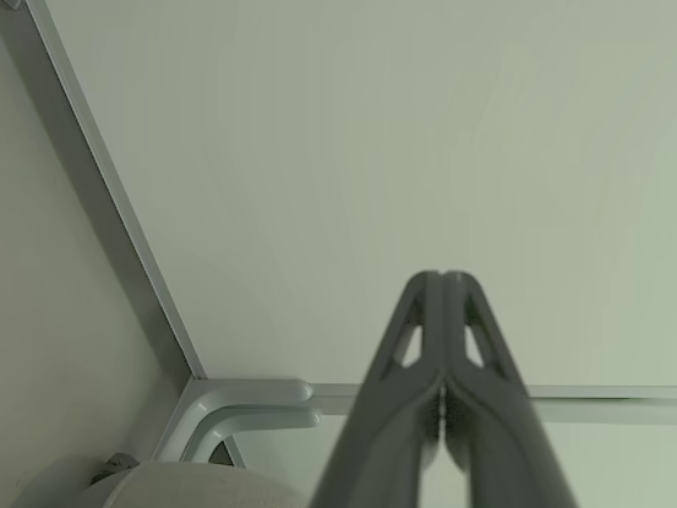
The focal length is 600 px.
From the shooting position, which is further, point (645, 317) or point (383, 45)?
point (645, 317)

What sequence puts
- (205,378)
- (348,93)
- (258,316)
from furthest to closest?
(205,378)
(258,316)
(348,93)

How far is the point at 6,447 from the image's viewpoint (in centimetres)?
64.2

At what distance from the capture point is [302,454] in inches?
38.62

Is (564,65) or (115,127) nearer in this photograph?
(564,65)

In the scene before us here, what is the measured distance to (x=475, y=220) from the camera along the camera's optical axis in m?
0.658

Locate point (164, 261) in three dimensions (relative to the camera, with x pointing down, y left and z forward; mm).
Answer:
(9, 211, 773)

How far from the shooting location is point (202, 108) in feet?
2.067

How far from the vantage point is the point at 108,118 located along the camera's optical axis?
0.658 meters

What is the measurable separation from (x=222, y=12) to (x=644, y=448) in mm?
789

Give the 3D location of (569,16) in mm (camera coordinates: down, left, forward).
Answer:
(-209, -202, 503)

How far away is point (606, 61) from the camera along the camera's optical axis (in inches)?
20.51

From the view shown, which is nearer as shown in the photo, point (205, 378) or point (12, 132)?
point (12, 132)

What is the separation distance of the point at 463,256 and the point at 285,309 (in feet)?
0.800

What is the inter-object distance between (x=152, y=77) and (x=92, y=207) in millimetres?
231

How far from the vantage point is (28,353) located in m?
0.677

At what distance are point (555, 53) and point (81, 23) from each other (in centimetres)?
44.3

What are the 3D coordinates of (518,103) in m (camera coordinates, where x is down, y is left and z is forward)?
(-0.146, -0.173, 0.563)

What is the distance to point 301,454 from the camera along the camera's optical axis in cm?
98.1

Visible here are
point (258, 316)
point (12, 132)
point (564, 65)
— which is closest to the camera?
point (564, 65)

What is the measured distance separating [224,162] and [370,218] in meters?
0.168

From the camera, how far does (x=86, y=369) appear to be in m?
0.763

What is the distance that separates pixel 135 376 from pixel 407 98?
544 millimetres
